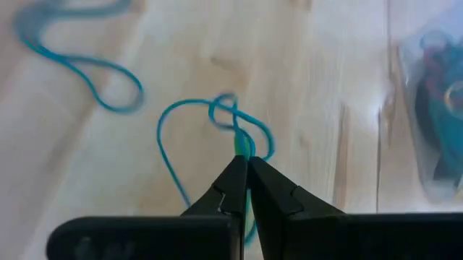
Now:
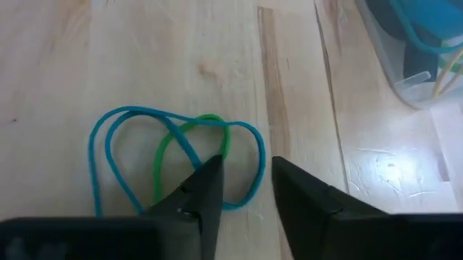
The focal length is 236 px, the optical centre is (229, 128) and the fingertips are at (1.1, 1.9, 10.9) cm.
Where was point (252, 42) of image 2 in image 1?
[333, 127]
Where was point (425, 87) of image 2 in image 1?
[448, 192]
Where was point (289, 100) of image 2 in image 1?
[349, 171]
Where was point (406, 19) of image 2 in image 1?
[441, 134]
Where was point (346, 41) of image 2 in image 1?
[395, 144]
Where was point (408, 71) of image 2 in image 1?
[437, 175]
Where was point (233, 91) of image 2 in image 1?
[317, 158]
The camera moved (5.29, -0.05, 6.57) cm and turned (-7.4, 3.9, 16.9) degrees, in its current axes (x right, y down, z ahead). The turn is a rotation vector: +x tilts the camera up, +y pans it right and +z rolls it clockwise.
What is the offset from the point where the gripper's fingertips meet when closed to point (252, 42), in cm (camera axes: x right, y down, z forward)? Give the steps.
Match in image 1: (333, 127)
Lens distortion: small
Without the rotation = (333, 127) rotated by (7.4, -3.9, -16.9) degrees = (307, 69)
Disparity in x = 307 - 252 = 55 px
Pixels from centre = 307 - 229 = 78 px
Depth = (focal length · move right - pixels from centre · move ahead) / disparity = (236 · 5.29 - 78 · 6.57) / 55 = (1248.44 - 512.46) / 55 = 735.98 / 55 = 13.4 cm
Right of the camera = (x - centre x) · depth / focal length = (252 - 229) · 13.4 / 236 = 1.3 cm
Down from the camera = (y - centre y) · depth / focal length = (42 - 128) · 13.4 / 236 = -4.9 cm
Offset = (right, down, depth) - fingertips = (1.3, -4.9, 13.4) - (1.1, 1.9, 10.9) = (0.2, -6.8, 2.5) cm
Between the fingers? no
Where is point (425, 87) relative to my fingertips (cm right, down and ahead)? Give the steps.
Match in image 1: (448, 192)
Lens distortion: small
Without the rotation = (448, 192) rotated by (7.4, -3.9, -16.9) degrees = (422, 99)
Disparity in y = 99 - 87 = 12 px
Pixels from centre = 99 - 128 = -29 px
Depth = (focal length · move down - pixels from centre · move ahead) / disparity = (236 · (-0.05) - (-29) · 6.57) / 12 = (-11.8 - (-190.53)) / 12 = 178.73 / 12 = 14.9 cm
Right of the camera = (x - centre x) · depth / focal length = (425 - 229) · 14.9 / 236 = 12.4 cm
Down from the camera = (y - centre y) · depth / focal length = (87 - 128) · 14.9 / 236 = -2.6 cm
Offset = (right, down, depth) - fingertips = (12.4, -2.6, 14.9) - (1.1, 1.9, 10.9) = (11.3, -4.5, 4.0) cm
Between the fingers? no
